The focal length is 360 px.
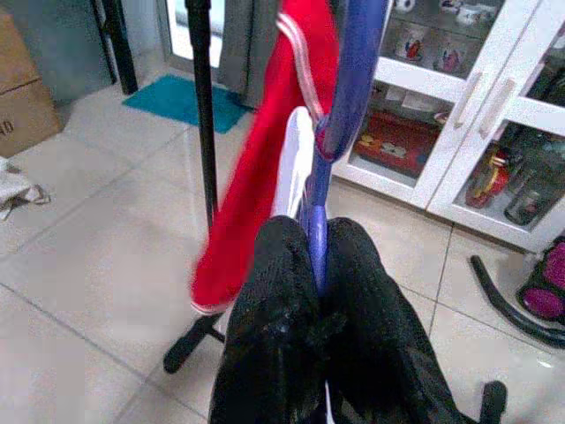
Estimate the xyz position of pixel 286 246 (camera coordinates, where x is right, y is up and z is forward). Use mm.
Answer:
(1, -8, 73)

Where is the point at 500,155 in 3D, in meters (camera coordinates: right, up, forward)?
(0.617, 0.145, 1.010)

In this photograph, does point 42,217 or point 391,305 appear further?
point 42,217

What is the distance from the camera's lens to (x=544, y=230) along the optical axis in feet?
3.35

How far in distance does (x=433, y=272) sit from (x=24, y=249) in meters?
1.15

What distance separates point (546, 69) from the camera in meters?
0.83

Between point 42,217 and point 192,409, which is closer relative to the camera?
point 192,409

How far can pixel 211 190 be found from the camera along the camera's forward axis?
2.089ft

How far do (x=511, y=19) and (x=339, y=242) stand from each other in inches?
36.97

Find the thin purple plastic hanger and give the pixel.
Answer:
[320,202]

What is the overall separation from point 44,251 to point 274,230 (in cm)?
110.4

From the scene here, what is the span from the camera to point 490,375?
2.775 feet

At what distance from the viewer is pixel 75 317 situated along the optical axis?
0.85 metres

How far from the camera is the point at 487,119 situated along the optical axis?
904 mm

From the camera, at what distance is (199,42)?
455 millimetres

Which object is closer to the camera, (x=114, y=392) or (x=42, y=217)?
(x=114, y=392)

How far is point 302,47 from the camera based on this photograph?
0.25m

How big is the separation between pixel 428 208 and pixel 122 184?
3.277 ft
